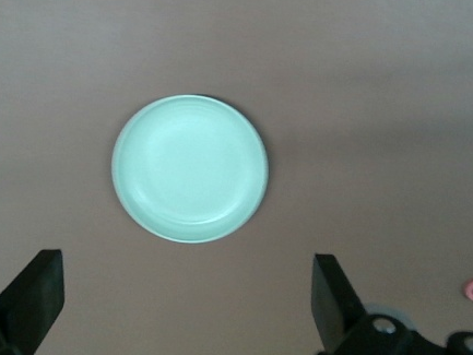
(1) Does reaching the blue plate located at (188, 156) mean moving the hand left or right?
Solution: Going by the photo, left.
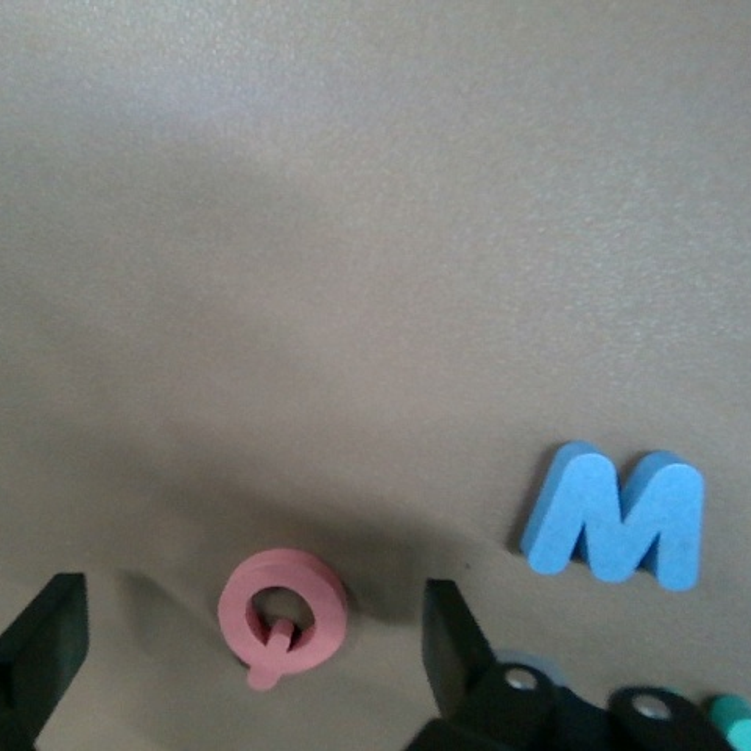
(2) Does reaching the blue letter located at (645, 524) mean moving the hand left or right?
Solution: Going by the photo, right.
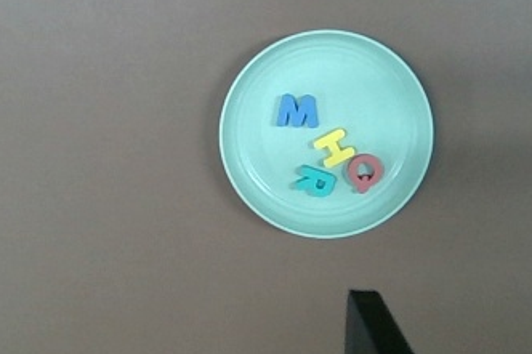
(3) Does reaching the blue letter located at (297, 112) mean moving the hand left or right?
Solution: Going by the photo, right.
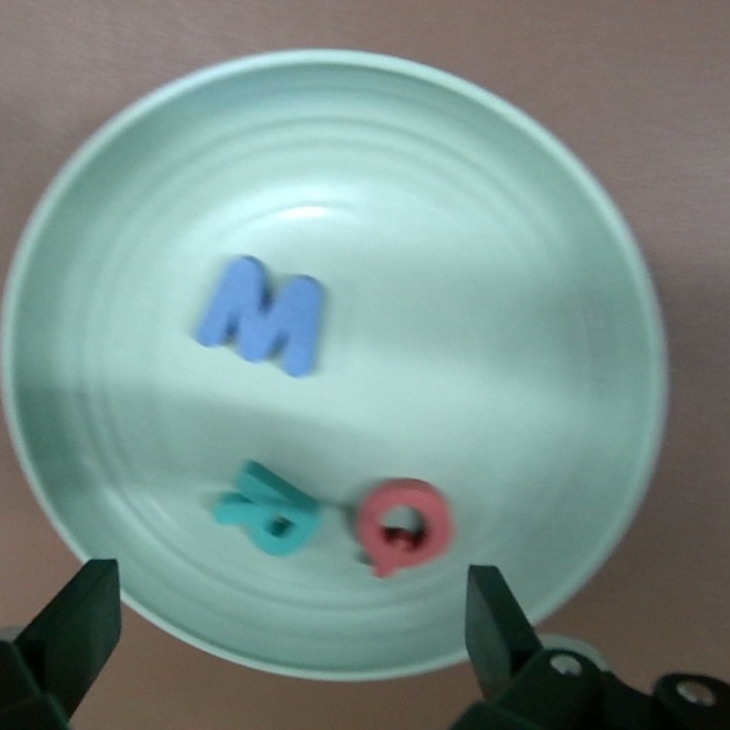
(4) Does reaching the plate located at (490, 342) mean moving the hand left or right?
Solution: Going by the photo, right.
